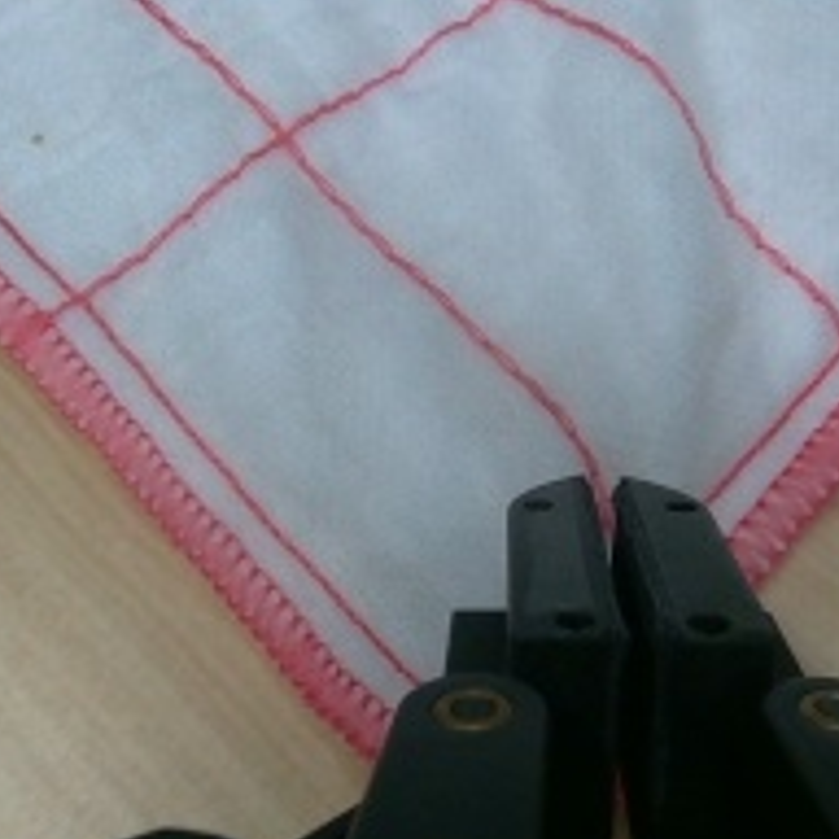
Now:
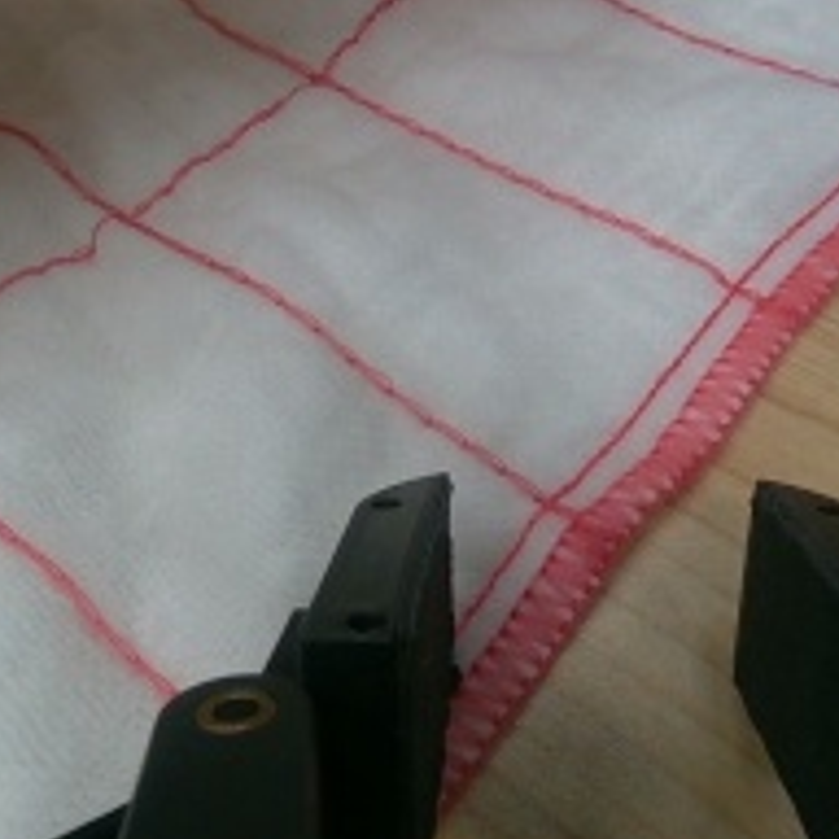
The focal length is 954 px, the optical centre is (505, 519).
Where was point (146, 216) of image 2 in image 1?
out of view
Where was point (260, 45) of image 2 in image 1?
out of view
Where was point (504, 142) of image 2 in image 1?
out of view
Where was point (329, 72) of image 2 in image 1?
out of view
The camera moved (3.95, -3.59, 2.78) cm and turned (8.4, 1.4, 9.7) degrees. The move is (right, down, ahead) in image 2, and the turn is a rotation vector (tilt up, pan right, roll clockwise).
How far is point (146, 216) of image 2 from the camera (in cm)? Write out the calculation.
In image 1: out of view, so can't triangulate
Depth by eye ≈ 14.5 cm
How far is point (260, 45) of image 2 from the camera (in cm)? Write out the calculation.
In image 1: out of view, so can't triangulate
Depth by eye ≈ 16.8 cm
